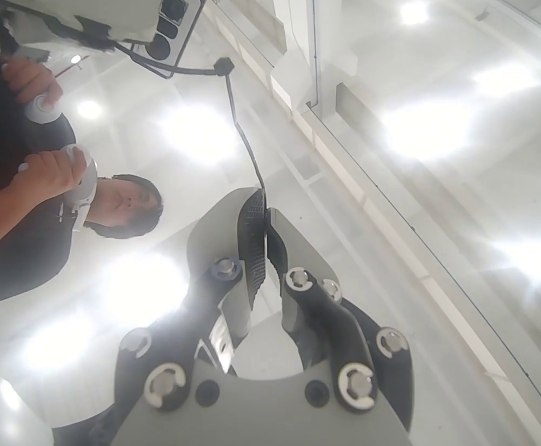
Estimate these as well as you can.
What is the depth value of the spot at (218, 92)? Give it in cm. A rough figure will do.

613 cm

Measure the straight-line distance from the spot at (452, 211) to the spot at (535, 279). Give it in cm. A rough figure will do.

139 cm

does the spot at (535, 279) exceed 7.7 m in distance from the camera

no

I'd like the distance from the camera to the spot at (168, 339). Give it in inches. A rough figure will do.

3 in

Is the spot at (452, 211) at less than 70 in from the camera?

no

